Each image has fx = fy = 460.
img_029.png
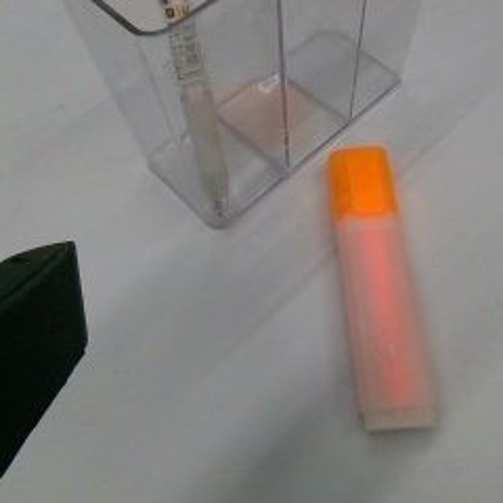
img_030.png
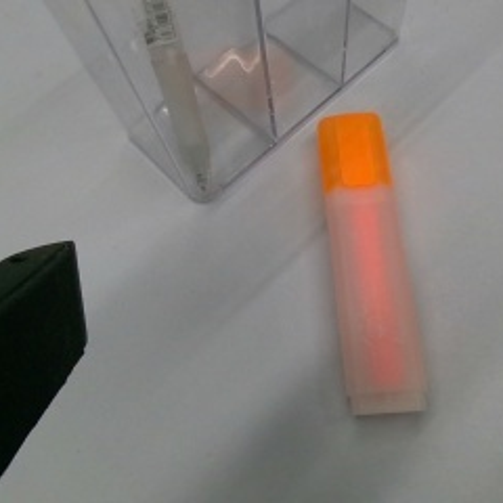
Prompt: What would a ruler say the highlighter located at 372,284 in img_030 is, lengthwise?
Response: approximately 113 mm

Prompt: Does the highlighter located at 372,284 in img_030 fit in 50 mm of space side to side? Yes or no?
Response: yes

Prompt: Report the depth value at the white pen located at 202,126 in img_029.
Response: approximately 147 mm

